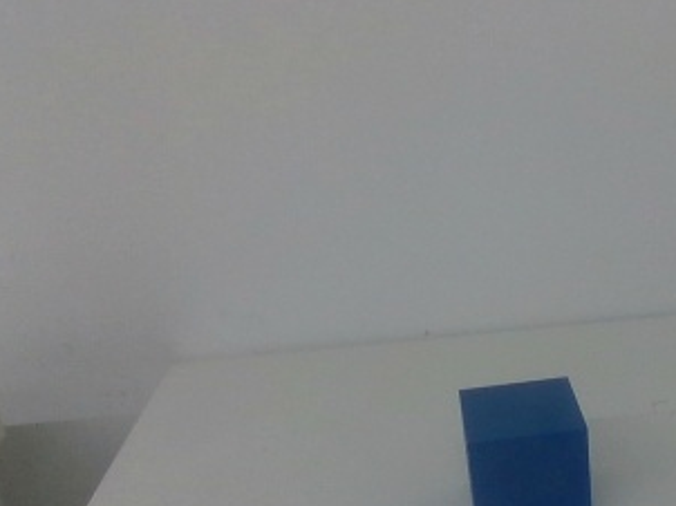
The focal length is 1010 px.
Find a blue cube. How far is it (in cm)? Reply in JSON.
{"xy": [522, 460], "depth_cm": 41.9}
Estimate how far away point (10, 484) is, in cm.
68.2
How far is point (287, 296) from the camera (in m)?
0.630
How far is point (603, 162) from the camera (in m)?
0.598
